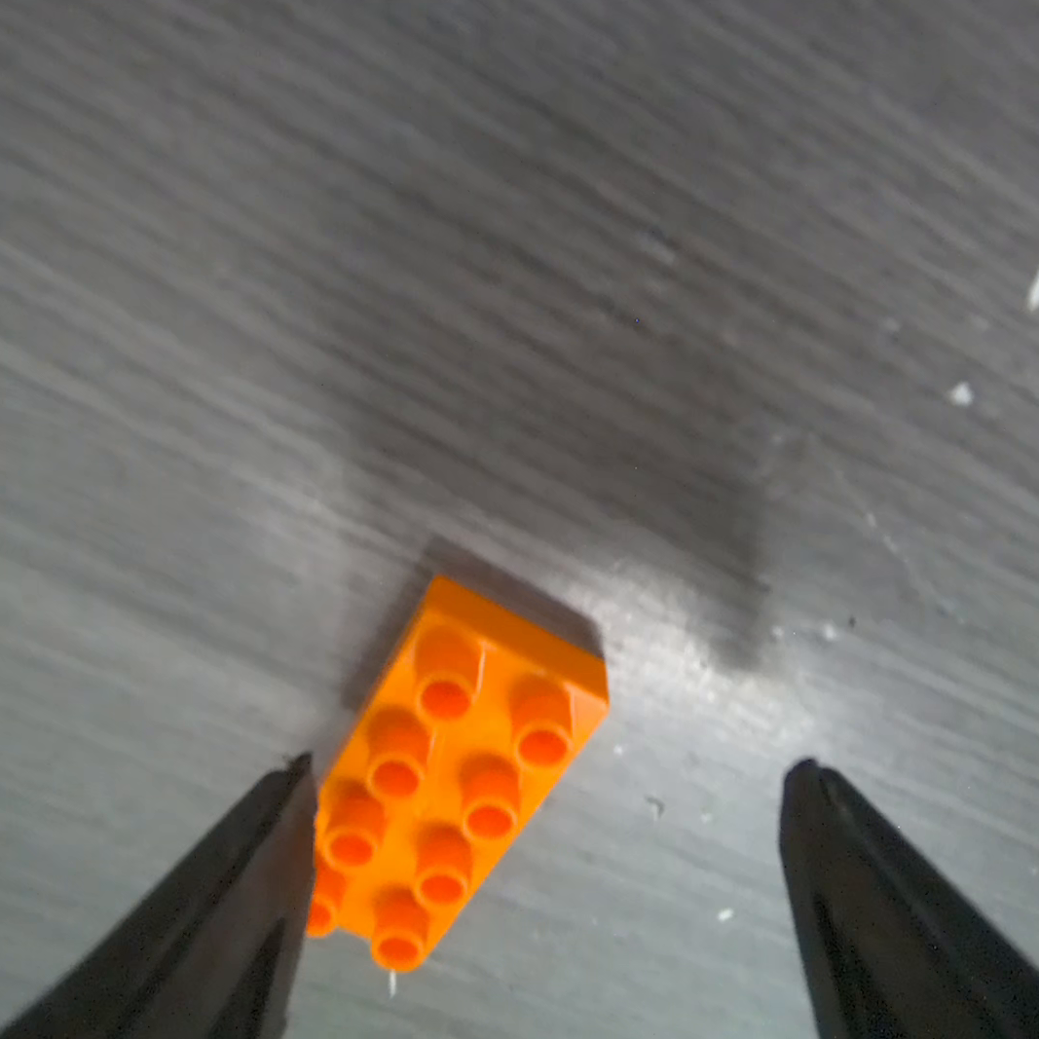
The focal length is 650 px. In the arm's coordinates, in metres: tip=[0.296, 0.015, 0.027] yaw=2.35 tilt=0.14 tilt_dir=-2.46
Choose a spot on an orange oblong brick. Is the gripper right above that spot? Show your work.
Orange oblong brick: pixel (458, 771)
Spot straight below the gripper: (537, 791)
Offset right in the image ~ -0.013 m
Offset up in the image ~ 0.001 m
Image right, in the arm's axes = (cos(yaw), sin(yaw)) = (cos(2.35), sin(2.35)) = (-0.703, 0.711)
Image up, in the arm's axes = (-sin(yaw), cos(yaw)) = (-0.711, -0.703)
Move = offset right * image right + offset up * image up = -0.013 * (-0.703, 0.711) + 0.001 * (-0.711, -0.703) = (0.008, -0.010) m
Target = tip + move = (0.296, 0.015) + (0.008, -0.010) = (0.304, 0.005) m
Length of the move = sqrt(0.008**2 + (-0.010)**2) = 0.013 m
Lined up (within 0.02 m)? 0.013 < 0.02, so yes
